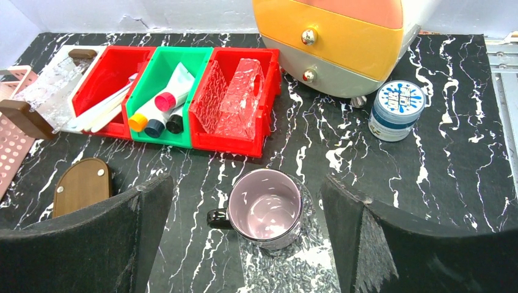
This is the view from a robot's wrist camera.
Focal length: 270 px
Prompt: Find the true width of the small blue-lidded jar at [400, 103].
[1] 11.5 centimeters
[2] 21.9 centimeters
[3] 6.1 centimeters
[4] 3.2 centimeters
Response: 3

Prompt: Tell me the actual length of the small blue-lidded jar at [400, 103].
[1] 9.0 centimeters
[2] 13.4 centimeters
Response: 1

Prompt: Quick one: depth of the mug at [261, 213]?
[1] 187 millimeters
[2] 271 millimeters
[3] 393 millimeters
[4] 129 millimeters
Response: 3

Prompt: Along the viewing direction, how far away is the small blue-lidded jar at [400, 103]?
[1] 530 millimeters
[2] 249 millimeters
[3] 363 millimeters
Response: 3

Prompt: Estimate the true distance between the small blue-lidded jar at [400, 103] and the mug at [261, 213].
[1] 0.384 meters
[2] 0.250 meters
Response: 2

